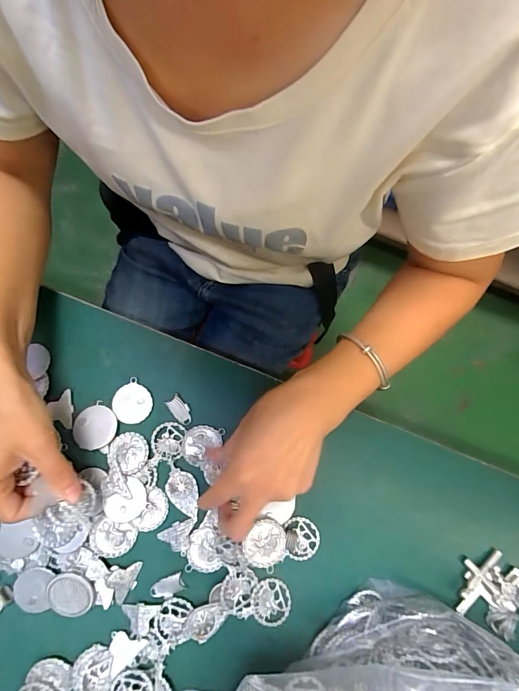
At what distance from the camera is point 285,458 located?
0.865 feet

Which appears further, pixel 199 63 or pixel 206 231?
pixel 206 231

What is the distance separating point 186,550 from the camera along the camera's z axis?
318 millimetres

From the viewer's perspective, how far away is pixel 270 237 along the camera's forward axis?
288mm

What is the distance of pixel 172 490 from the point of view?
327mm

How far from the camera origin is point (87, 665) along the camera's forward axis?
0.976 feet

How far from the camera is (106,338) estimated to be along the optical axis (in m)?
0.363

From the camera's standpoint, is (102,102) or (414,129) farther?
(102,102)

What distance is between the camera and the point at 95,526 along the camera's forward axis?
31.2 cm

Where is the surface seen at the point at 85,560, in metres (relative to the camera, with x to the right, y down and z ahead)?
(-0.149, 0.185, 0.310)

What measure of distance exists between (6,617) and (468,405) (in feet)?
3.703

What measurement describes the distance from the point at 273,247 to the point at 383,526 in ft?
0.879

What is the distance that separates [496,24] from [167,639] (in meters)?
0.445

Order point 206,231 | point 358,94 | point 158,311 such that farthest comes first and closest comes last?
point 158,311 → point 206,231 → point 358,94

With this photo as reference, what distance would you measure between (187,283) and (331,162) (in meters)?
0.291

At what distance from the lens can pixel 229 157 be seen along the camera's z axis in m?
0.241

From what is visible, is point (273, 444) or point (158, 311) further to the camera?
point (158, 311)

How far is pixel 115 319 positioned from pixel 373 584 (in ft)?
1.132

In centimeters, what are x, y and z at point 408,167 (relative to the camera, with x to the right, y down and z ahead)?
(9.0, -10.8, 21.9)

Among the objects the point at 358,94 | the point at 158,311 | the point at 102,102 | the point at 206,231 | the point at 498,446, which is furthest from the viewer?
the point at 498,446

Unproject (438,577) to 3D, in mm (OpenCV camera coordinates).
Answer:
(160, 208, 324)

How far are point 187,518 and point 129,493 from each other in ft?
0.185

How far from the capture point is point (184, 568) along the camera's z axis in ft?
1.040
